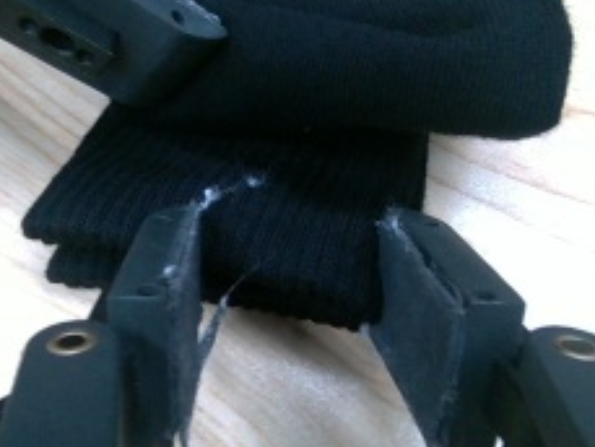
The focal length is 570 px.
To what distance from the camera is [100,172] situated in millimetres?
106

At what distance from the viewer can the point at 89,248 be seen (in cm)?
10.3

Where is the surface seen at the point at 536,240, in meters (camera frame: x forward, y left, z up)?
(0.123, -0.050, -0.004)

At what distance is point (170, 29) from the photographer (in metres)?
0.088

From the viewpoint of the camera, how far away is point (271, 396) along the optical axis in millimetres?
108

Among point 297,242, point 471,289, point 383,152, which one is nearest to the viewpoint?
point 471,289

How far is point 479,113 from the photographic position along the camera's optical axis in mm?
107

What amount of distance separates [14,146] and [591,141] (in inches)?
5.41

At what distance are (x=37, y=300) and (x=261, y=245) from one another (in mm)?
56

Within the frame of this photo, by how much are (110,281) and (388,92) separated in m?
0.063

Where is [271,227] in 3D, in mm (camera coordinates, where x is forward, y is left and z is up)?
(99, 5, -1)

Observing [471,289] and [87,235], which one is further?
[87,235]

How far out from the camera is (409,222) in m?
0.091

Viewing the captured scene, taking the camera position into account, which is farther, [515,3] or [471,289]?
[515,3]

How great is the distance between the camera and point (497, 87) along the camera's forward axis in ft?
0.338

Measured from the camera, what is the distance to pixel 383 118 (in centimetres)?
11.2

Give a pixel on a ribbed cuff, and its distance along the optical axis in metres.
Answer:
[279, 245], 0.095 metres

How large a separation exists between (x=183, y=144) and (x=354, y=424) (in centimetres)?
6.4
